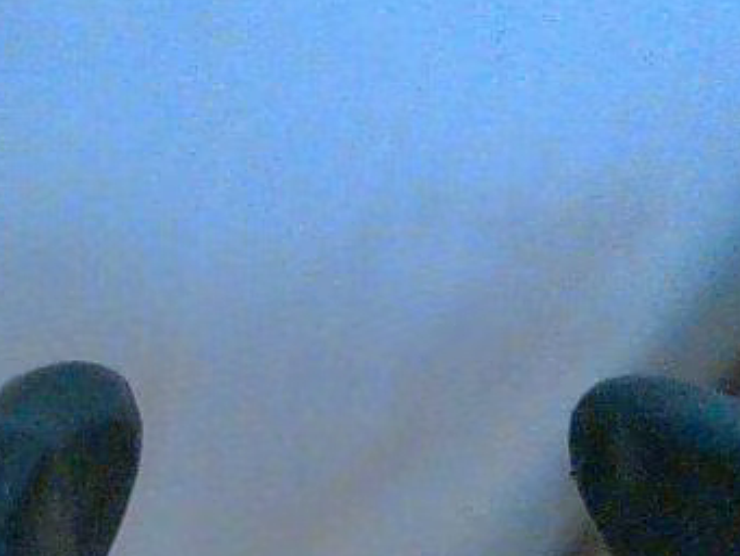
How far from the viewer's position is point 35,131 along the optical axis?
24.3 centimetres

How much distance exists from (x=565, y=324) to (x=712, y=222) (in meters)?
0.081

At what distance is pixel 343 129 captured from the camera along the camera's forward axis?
292 mm

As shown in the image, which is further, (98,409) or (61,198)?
(61,198)

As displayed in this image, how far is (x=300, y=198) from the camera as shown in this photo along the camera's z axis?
30.7 cm

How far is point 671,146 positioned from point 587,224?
45mm

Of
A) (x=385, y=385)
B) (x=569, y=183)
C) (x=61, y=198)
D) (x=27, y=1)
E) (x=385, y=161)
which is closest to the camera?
(x=27, y=1)

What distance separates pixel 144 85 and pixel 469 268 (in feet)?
0.567

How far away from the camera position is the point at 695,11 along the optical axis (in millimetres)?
322

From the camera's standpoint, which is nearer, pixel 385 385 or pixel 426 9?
pixel 426 9

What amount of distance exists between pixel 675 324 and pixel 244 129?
30.5cm

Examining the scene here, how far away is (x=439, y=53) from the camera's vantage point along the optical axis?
0.287 m

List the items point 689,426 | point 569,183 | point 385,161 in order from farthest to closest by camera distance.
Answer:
point 569,183 > point 385,161 > point 689,426

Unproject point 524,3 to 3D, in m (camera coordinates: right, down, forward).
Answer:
(0.048, -0.086, 0.287)

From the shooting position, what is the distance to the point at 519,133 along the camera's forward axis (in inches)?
12.98

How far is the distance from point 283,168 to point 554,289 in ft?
0.564

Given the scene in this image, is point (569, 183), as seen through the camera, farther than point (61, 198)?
Yes

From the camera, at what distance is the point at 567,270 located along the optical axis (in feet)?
1.339

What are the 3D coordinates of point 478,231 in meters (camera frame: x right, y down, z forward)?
(0.043, -0.018, 0.361)

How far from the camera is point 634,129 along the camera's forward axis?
35.5 centimetres

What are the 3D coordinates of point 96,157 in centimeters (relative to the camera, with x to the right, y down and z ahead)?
(-8.1, -3.6, 25.8)

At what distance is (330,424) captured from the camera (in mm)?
426

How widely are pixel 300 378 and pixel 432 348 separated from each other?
6.5cm
